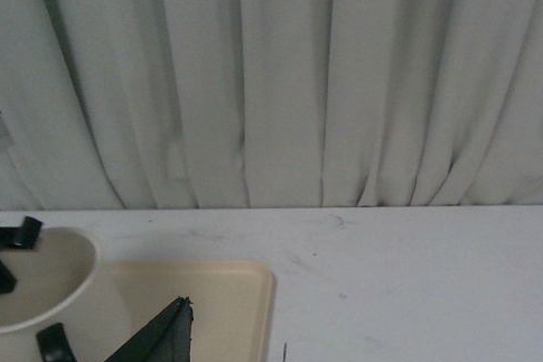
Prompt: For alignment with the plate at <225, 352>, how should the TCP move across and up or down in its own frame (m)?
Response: It's 0.095 m to the left and 0.257 m down.

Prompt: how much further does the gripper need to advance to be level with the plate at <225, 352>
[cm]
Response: Roughly 20.9 cm ahead of the tips.

